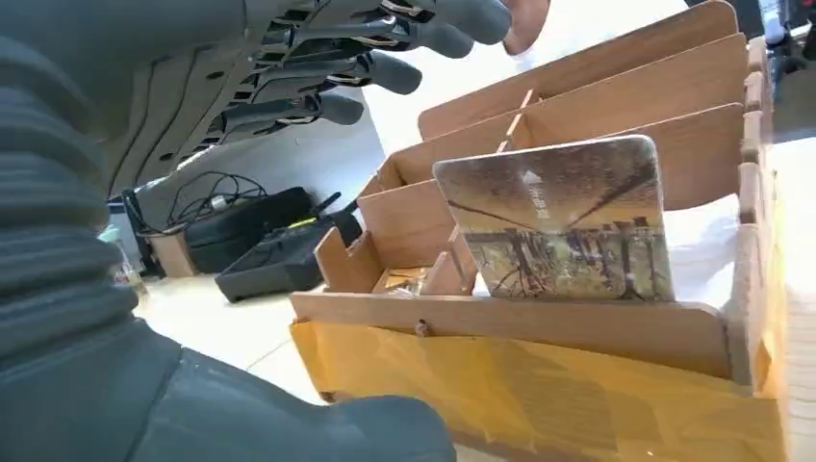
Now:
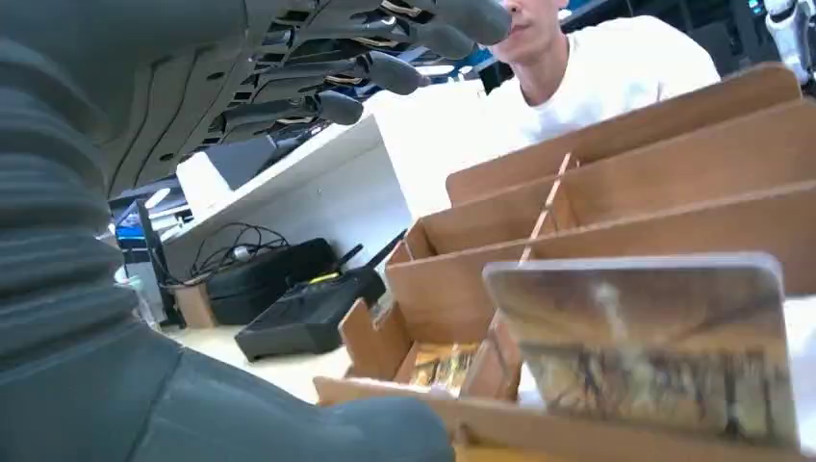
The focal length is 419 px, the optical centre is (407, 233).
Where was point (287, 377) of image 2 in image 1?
[269, 314]
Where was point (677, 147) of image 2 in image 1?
[626, 80]
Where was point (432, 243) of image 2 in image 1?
[404, 178]
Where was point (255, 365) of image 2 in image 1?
[237, 305]
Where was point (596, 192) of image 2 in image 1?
[553, 124]
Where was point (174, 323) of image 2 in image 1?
[152, 273]
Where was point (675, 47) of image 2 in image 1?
out of view
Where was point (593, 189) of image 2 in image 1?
[551, 121]
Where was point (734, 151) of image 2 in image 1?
[675, 83]
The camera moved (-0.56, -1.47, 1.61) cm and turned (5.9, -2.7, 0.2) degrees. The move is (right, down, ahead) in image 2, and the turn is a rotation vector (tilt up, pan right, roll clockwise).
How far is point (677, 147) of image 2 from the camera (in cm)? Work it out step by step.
In image 1: (626, 80)
Lens distortion: small
Corrected for the turn = (626, 80) rotated by (-5.9, 2.7, -0.2) degrees = (644, 123)
Shift in x = 644 - 677 = -33 px
Pixels from centre = 644 - 407 = 237 px
Depth = (focal length * move right - pixels from centre * move ahead) / shift = (419 * (-0.56) - 237 * 1.61) / (-33) = (-234.64 - 381.57) / (-33) = -616.21 / (-33) = 18.7 cm
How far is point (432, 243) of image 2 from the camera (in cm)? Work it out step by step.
In image 1: (404, 178)
Lens distortion: small
Corrected for the turn = (404, 178) rotated by (-5.9, 2.7, -0.2) degrees = (424, 221)
Shift in y = 221 - 243 = -22 px
Pixels from centre = 221 - 233 = -12 px
Depth = (focal length * move down - pixels from centre * move ahead) / shift = (419 * (-1.47) - (-12) * 1.61) / (-22) = (-615.93 - (-19.32)) / (-22) = -596.61 / (-22) = 27.1 cm
